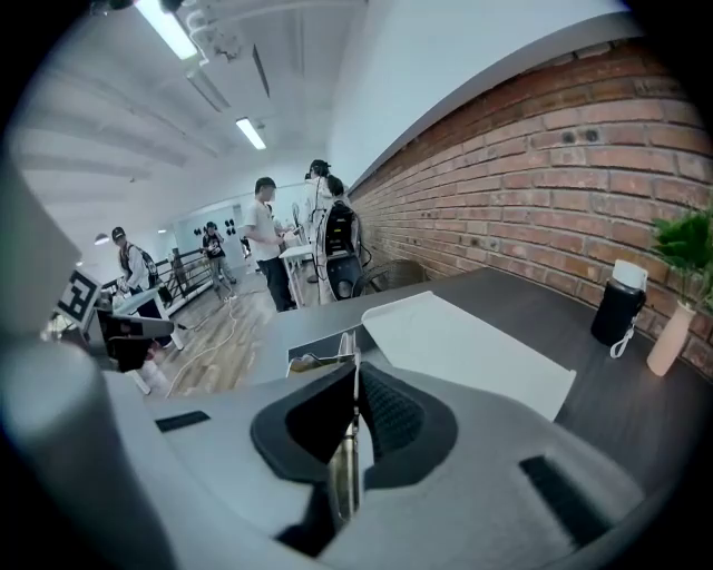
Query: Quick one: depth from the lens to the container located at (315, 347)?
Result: Approximately 0.24 m.
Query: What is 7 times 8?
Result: It's 56
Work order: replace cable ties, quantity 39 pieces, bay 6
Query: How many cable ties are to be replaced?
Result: The work order calls for 39 cable ties.
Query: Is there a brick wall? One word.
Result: Yes
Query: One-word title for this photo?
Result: Workshop
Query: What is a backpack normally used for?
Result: Carrying things on your back
